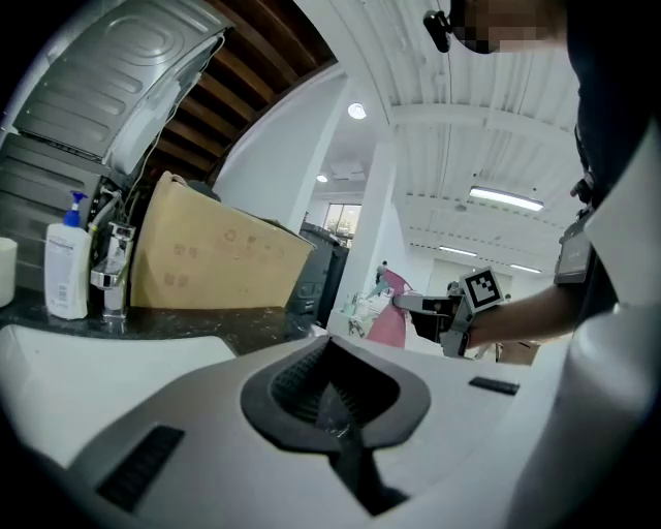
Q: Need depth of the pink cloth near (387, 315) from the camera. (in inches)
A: Roughly 11.4in
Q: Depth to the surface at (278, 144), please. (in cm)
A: Roughly 104.9cm
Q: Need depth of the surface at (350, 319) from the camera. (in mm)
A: Roughly 877mm
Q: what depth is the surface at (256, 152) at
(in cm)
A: Roughly 122.9cm
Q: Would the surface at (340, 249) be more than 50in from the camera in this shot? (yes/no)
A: Yes
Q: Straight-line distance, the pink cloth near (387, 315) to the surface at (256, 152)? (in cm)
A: Roughly 170.3cm
